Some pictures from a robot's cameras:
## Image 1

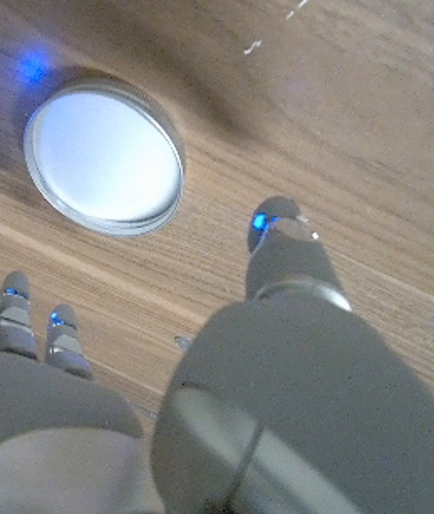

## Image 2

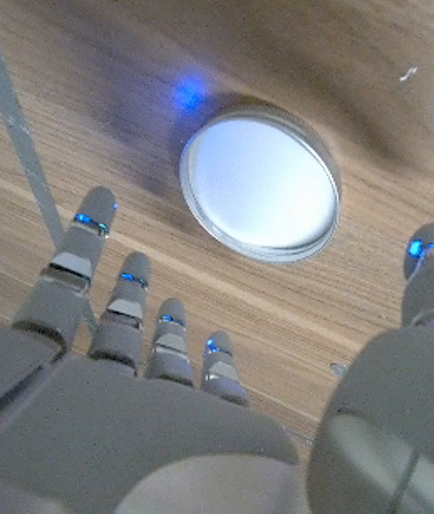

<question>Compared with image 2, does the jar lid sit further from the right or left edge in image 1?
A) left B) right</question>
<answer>B</answer>
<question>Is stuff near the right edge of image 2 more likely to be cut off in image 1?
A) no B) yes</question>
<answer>A</answer>
